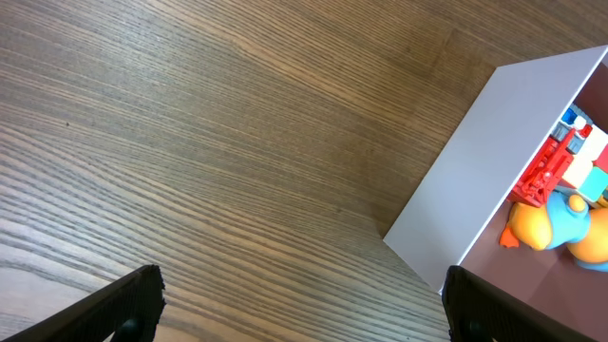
sideways alignment to the red plastic toy at pixel (537,183)	Right 17 centimetres.
the red plastic toy at pixel (537,183) observed depth	22 centimetres.
